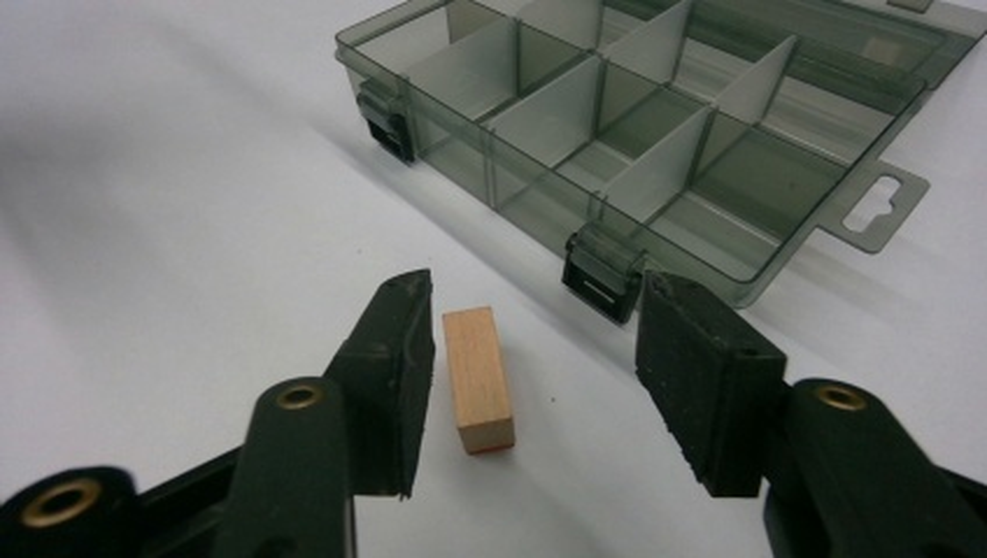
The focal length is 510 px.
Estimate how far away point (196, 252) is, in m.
0.200
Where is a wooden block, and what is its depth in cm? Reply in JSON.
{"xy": [476, 380], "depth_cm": 13.5}
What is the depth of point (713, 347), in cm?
7.2
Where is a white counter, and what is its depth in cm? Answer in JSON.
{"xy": [175, 233], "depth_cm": 20.7}
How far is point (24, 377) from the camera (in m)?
0.169
